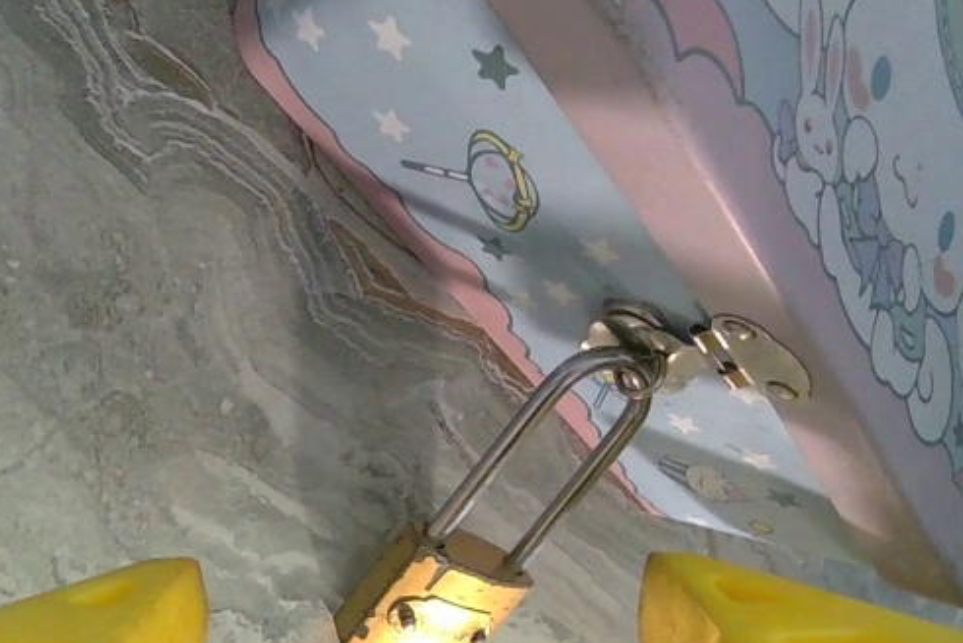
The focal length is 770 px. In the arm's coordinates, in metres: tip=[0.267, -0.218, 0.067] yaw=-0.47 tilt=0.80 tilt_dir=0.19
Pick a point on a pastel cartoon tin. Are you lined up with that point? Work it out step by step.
Pastel cartoon tin: pixel (714, 132)
Where the gripper would land, going straight down: (228, 513)
Error right in the image ≈ 0.026 m
Error up in the image ≈ 0.056 m
Image right, in the arm's axes = (cos(yaw), sin(yaw)) = (cos(-0.47), sin(-0.47)) = (0.892, -0.453)
Image up, in the arm's axes = (-sin(yaw), cos(yaw)) = (0.453, 0.892)
Move = error right · image right + error up · image up = 0.026 · (0.892, -0.453) + 0.056 · (0.453, 0.892) = (0.049, 0.038) m
Goal = tip + move = (0.267, -0.218) + (0.049, 0.038) = (0.316, -0.180) m
Length of the move = √(0.049² + 0.038²) = 0.062 m
Lined up (within 0.02 m)? 0.062 ≥ 0.02, so no
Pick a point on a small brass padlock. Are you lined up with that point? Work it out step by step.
Small brass padlock: pixel (431, 600)
Where the gripper would land, going straight down: (228, 513)
Error right in the image ≈ 0.030 m
Error up in the image ≈ -0.017 m
Image right, in the arm's axes = (cos(yaw), sin(yaw)) = (cos(-0.47), sin(-0.47)) = (0.892, -0.453)
Image up, in the arm's axes = (-sin(yaw), cos(yaw)) = (0.453, 0.892)
Move = error right · image right + error up · image up = 0.030 · (0.892, -0.453) + (-0.017) · (0.453, 0.892) = (0.019, -0.029) m
Goal = tip + move = (0.267, -0.218) + (0.019, -0.029) = (0.286, -0.247) m
Length of the move = √(0.019² + (-0.029)²) = 0.035 m
Lined up (within 0.02 m)? 0.035 ≥ 0.02, so no
